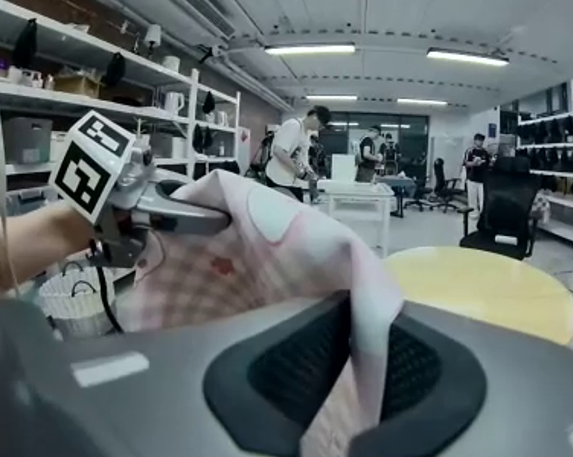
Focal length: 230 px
The surface at (552, 127) is more remote from the camera than the surface at (520, 293) by 1.2m.
The surface at (371, 37) sits 2.3m from the camera.
The z-distance from the camera to the surface at (387, 108) is 4.2m.
Between the surface at (314, 76) and the surface at (499, 215), the more distant from the lens is the surface at (314, 76).
The surface at (331, 203) is at a depth of 1.9m.
Straight-line distance, the surface at (371, 37) to the surface at (314, 76): 2.2m.
A string stretched from the surface at (499, 215) to the surface at (331, 203) would measure 1.5m.
